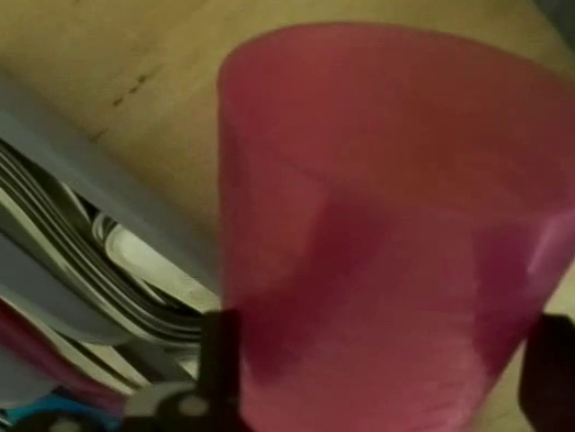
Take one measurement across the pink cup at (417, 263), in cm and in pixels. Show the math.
Actual size ≈ 6.4 cm
Edge pixels: (220, 143), (527, 331)
Size in the image = √((527 - 220)² + (331 - 143)²) = 360 px
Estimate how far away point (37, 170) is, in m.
0.284
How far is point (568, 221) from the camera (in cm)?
12.5
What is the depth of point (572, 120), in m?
0.149
